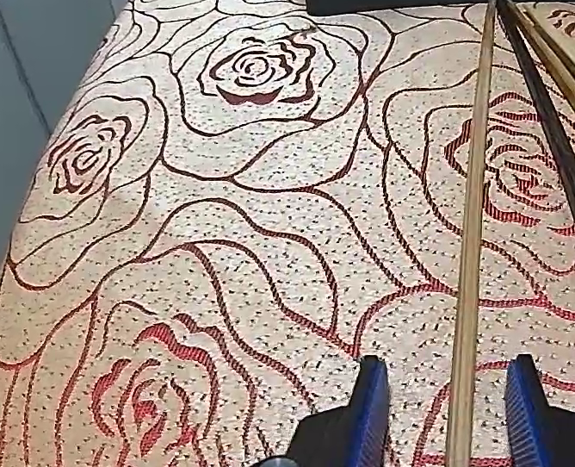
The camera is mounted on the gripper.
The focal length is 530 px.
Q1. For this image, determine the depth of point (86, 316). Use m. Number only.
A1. 0.168

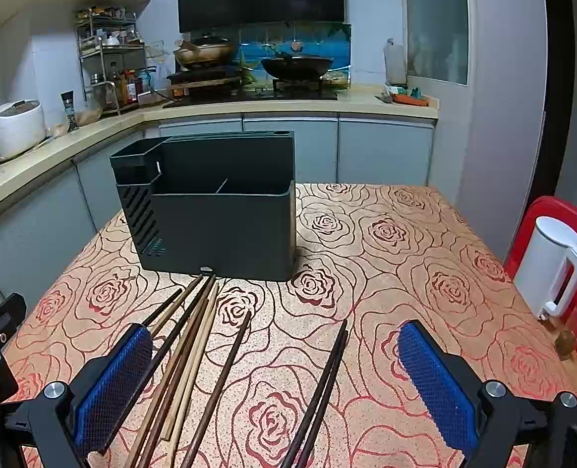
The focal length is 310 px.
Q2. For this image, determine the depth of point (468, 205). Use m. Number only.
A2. 0.905

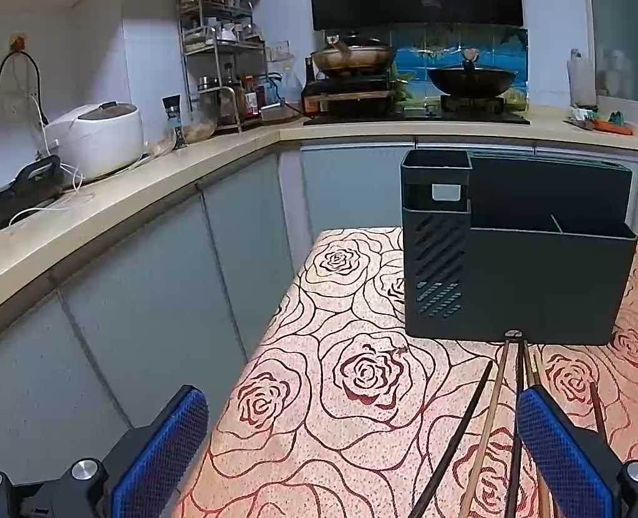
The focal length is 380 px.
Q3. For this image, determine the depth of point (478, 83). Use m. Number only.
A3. 1.096

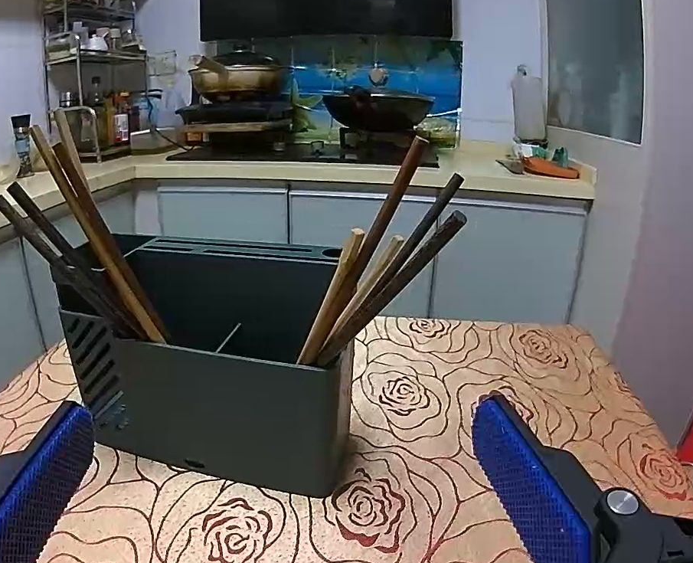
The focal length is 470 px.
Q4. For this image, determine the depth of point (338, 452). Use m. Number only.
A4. 0.326

